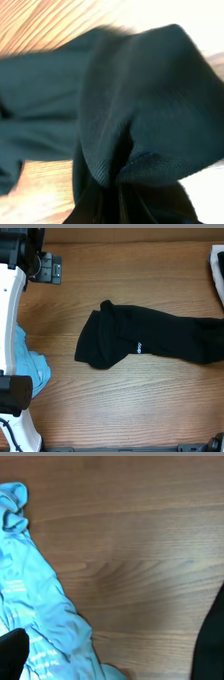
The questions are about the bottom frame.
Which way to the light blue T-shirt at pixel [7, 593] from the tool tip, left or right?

Left!

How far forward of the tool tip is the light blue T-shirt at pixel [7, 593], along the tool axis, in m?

0.248 metres in the pointing direction.

